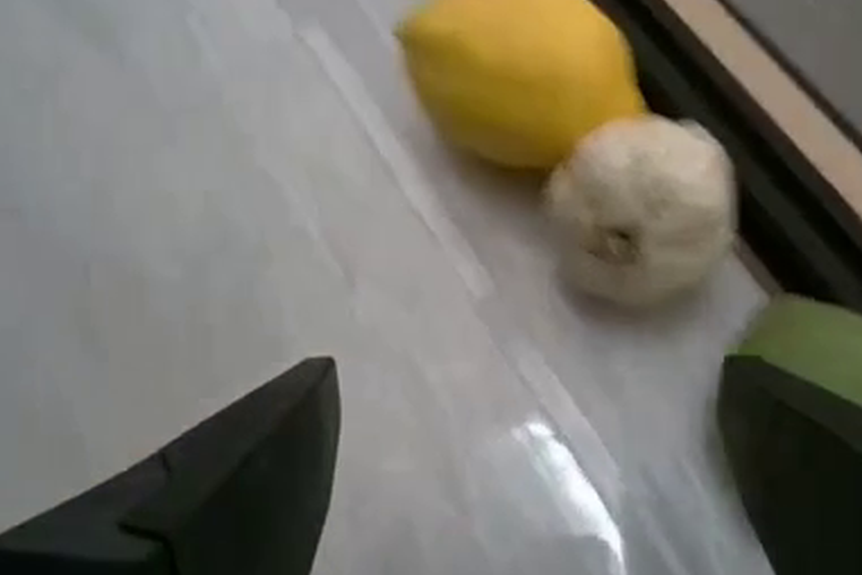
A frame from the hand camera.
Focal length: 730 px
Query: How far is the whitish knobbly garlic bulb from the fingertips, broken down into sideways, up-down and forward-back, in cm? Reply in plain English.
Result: The fingertips need to go 3.4 centimeters to the right, 0.5 centimeters up and 7.9 centimeters forward.
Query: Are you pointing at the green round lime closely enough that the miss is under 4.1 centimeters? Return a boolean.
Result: false
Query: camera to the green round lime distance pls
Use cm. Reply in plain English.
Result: 15.7 centimeters from the camera.
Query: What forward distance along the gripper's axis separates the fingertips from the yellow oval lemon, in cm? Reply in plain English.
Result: Roughly 11.1 centimeters ahead of the tips.
